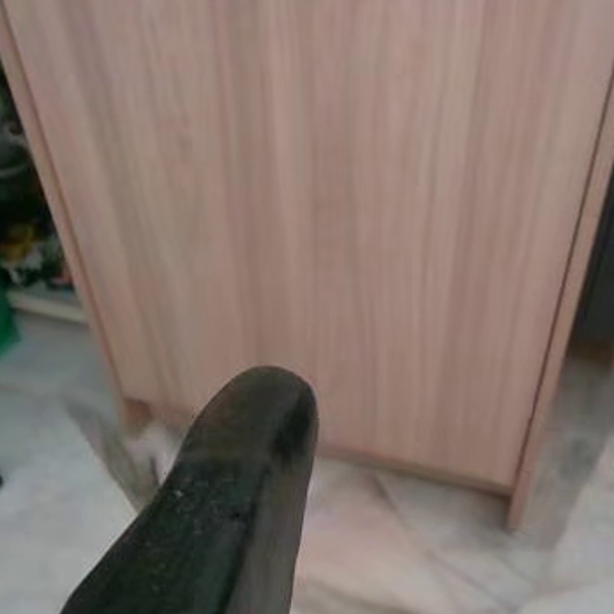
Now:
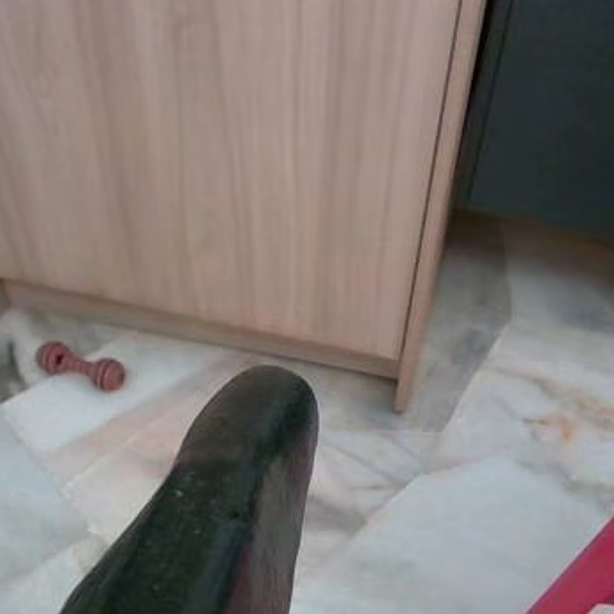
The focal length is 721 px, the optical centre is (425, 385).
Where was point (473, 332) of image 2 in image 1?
[580, 441]
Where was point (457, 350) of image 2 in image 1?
[566, 461]
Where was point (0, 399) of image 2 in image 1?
hidden
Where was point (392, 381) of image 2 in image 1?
[505, 498]
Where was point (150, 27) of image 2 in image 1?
[293, 208]
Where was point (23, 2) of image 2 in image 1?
[183, 189]
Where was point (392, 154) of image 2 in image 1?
[513, 313]
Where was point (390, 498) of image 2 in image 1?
out of view
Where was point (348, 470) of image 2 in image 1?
[463, 593]
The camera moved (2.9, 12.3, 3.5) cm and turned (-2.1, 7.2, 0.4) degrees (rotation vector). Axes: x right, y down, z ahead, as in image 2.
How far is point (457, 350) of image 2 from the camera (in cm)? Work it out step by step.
In image 1: (566, 461)
Lens distortion: small
With the camera's turn undone = (566, 461) rotated by (2.1, -7.2, -0.4) degrees = (474, 433)
Shift in y = 433 − 350 = 83 px
Pixels from centre = 433 − 385 = 48 px
Depth = (focal length × move down − pixels from centre × move ahead) ÷ shift = (721 × 12.3 − 48 × 3.5) ÷ 83 = (8868.3 − 168) ÷ 83 = 8700.3 ÷ 83 = 104.8 cm
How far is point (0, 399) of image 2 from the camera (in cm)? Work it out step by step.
In image 1: hidden, so can't triangulate
Depth by eye ≈ 84.5 cm
